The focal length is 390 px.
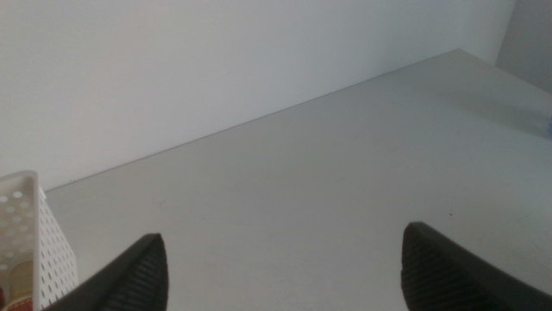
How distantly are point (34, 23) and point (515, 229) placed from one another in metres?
0.656

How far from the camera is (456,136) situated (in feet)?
2.127

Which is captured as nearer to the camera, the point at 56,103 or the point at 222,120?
the point at 56,103

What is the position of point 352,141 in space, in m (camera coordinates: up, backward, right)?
(0.024, -0.661, 0.130)

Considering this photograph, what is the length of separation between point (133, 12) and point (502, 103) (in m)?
0.631

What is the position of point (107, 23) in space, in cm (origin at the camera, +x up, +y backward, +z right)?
(17.3, -51.8, -22.2)

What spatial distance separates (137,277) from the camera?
9.5cm

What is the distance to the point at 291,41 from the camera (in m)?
0.662

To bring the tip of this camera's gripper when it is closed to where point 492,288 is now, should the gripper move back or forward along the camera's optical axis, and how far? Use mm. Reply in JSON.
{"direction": "back", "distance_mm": 41}

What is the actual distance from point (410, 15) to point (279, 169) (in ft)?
1.327

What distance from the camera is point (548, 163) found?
0.585m

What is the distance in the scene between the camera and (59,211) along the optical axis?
0.592 m

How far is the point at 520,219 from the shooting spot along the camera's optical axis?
51.4cm

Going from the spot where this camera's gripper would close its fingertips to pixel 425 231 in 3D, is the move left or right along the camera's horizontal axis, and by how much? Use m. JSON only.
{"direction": "right", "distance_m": 0.037}

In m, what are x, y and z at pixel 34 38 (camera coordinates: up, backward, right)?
(0.146, -0.490, -0.301)

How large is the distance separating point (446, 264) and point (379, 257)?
1.378ft

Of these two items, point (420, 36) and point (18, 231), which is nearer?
point (18, 231)

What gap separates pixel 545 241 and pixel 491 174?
122mm

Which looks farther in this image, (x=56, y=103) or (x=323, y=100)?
(x=323, y=100)

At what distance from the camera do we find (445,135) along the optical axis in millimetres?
653

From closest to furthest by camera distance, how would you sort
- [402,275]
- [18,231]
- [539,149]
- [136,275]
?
1. [136,275]
2. [402,275]
3. [18,231]
4. [539,149]

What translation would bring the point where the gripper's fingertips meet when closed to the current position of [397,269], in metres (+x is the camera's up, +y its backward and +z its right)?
(-0.107, -0.355, 0.143)

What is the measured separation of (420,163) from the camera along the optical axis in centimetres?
60.7

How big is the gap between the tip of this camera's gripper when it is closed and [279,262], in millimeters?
389

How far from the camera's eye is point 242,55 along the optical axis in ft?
2.087

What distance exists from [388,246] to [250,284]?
0.181m

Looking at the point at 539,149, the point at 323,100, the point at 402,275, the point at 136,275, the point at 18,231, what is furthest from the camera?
the point at 323,100
